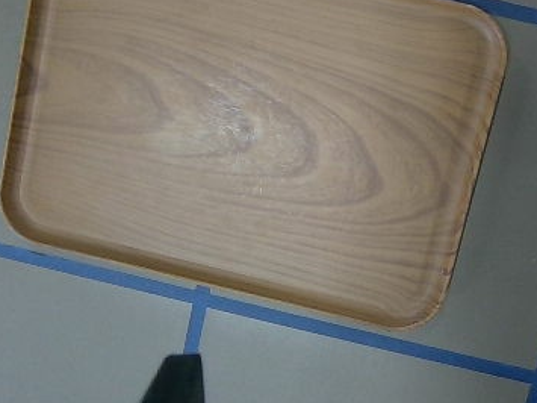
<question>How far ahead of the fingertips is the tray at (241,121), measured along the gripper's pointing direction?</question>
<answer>It's 31.6 cm.</answer>
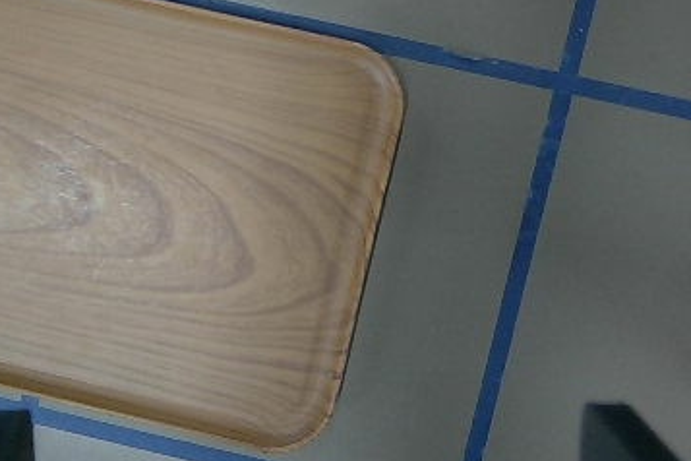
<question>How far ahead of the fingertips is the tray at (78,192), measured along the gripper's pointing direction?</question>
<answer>It's 32.8 cm.</answer>
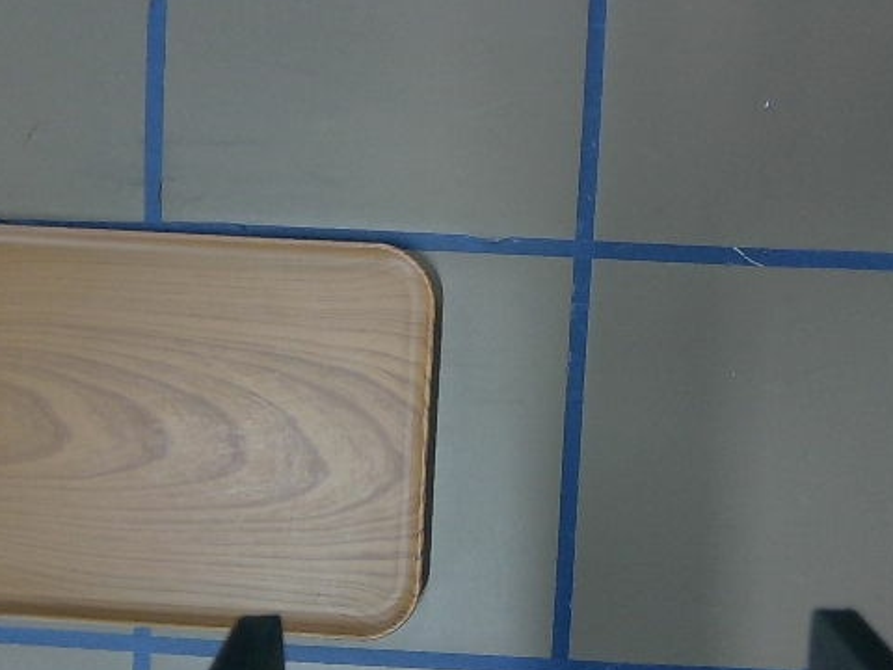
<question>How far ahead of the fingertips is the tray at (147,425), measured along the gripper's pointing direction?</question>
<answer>It's 33.2 cm.</answer>
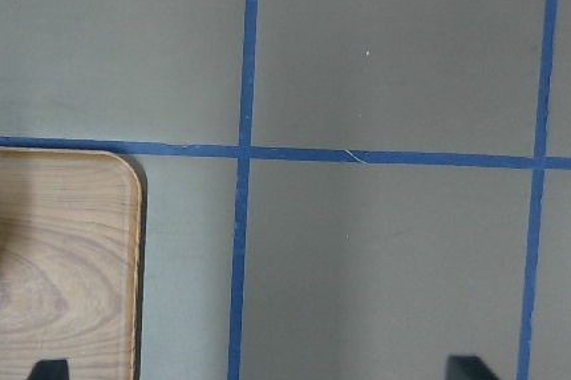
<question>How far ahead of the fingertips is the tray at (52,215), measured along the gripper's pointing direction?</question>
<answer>It's 34.1 cm.</answer>
